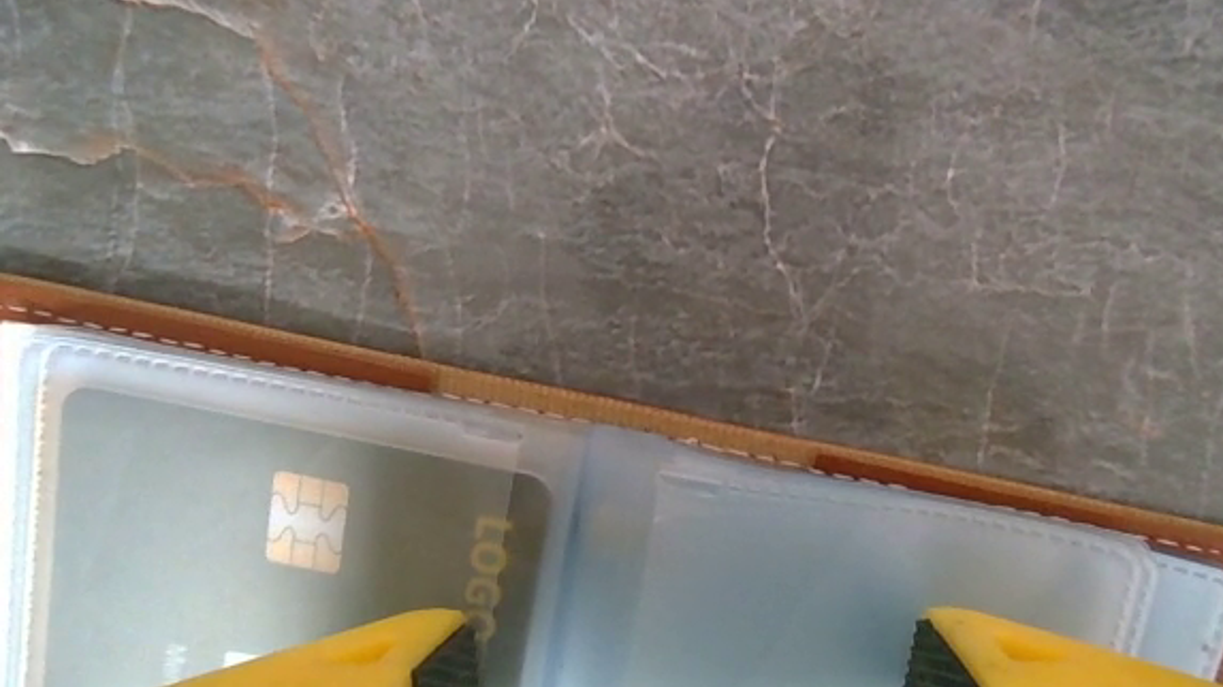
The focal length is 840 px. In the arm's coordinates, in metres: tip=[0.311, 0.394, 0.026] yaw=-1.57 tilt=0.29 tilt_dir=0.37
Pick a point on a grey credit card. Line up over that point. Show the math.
Grey credit card: pixel (220, 538)
Going straight down, the gripper lands at: (694, 643)
Gap right in the image: about -0.054 m
Gap up in the image: about 0.012 m
Image right, in the arm's axes = (cos(yaw), sin(yaw)) = (cos(-1.57), sin(-1.57)) = (0.001, -1.000)
Image up, in the arm's axes = (-sin(yaw), cos(yaw)) = (1.000, 0.001)
Move = gap right * image right + gap up * image up = -0.054 * (0.001, -1.000) + 0.012 * (1.000, 0.001) = (0.012, 0.054) m
Target = tip + move = (0.311, 0.394) + (0.012, 0.054) = (0.323, 0.448) m
Distance to move = sqrt(0.012^2 + 0.054^2) = 0.055 m
Lined up before moving (within 0.02 m)? 0.055 >= 0.02, so no
